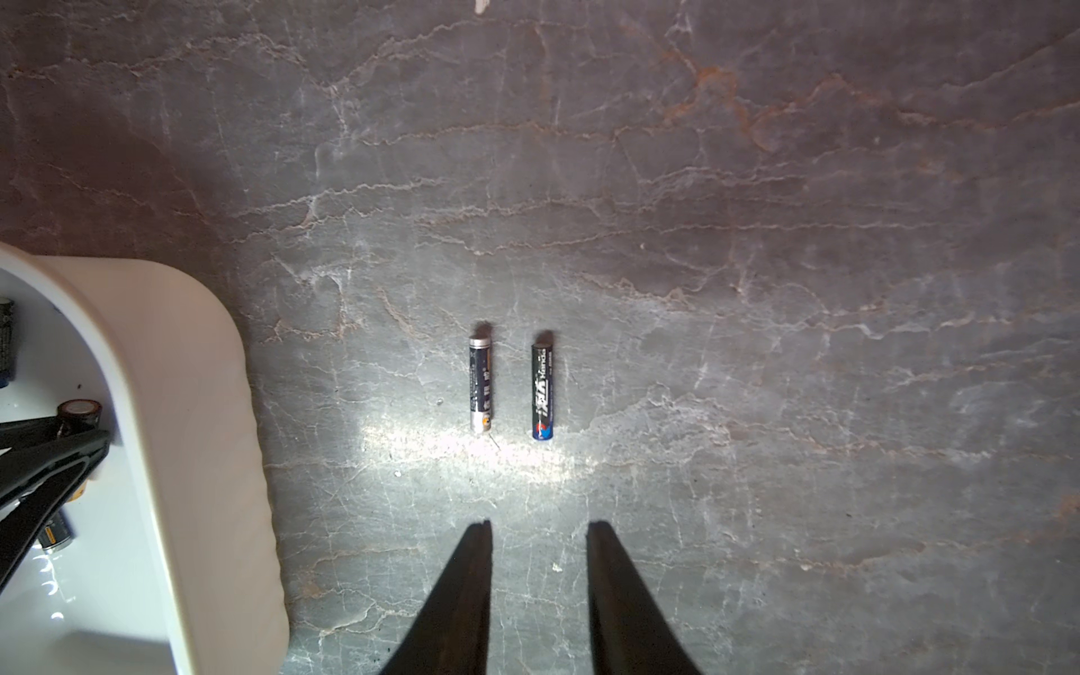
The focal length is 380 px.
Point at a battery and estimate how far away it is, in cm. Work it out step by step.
Location: (478, 343)
Edges: (480, 337), (480, 432)
Apparent span = 432 - 337 = 95 px
True span: about 4.3 cm
Distance = focal length * true span / apparent span = 380 * 4.3 / 95 = 17.2 cm
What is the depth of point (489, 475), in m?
0.19
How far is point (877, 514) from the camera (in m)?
0.19
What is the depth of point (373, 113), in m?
0.16
